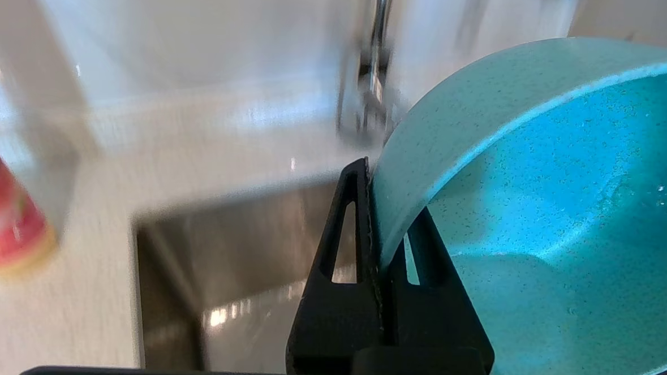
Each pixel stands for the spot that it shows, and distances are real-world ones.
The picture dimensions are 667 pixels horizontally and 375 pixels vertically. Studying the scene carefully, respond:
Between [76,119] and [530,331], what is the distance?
40.7 centimetres

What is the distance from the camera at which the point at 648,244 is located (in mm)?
129

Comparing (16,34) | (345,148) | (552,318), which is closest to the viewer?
(552,318)

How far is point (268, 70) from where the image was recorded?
0.402 m

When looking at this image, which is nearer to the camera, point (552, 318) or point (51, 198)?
point (552, 318)

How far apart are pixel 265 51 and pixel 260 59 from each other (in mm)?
10

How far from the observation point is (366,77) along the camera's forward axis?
36.8 centimetres

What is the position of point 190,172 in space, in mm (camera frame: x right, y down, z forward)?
(-151, -15, 390)

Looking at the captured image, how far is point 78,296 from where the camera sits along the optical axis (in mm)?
279

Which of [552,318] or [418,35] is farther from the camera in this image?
[418,35]

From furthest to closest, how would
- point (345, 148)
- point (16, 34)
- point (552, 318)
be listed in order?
point (345, 148) → point (16, 34) → point (552, 318)

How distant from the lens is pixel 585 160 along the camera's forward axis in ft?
0.429

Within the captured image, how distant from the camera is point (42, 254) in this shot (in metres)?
0.292

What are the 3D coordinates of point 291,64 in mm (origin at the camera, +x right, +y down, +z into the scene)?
(-46, -135, 407)

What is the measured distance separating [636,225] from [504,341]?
63mm

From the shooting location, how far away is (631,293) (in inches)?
5.00

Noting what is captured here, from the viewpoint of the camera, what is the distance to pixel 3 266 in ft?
0.880

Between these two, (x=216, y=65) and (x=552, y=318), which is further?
(x=216, y=65)

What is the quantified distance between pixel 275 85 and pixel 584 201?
1.113 ft

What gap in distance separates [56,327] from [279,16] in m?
0.328

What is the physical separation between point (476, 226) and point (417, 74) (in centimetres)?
37.0

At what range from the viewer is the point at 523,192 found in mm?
144

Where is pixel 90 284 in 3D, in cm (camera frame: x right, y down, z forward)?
(-19.1, 7.7, 28.7)
